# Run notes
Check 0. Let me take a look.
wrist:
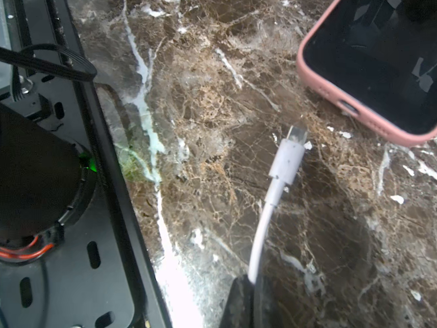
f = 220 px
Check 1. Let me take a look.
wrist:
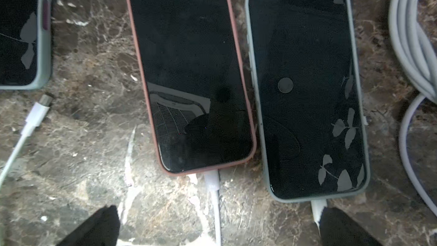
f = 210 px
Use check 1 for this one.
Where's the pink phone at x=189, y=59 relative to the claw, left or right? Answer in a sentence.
To center on the pink phone at x=189, y=59, the arm must translate left.
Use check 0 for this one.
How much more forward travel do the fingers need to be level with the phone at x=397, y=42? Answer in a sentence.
The fingertips would draw level with the phone at x=397, y=42 after a forward move of 55 millimetres.
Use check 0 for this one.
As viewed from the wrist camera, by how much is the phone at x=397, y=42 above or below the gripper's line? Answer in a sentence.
In the gripper's frame, the phone at x=397, y=42 sits relative to its pointing line, up or down, at 87 millimetres up.
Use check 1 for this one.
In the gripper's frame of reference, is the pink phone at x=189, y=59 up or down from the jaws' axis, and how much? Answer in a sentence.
Viewed through the wrist-mounted camera, the pink phone at x=189, y=59 is displaced vertically from the gripper's boresight by 42 millimetres up.
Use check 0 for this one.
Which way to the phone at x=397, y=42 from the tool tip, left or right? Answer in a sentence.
To bring the tool in line with the phone at x=397, y=42, nudge it right.
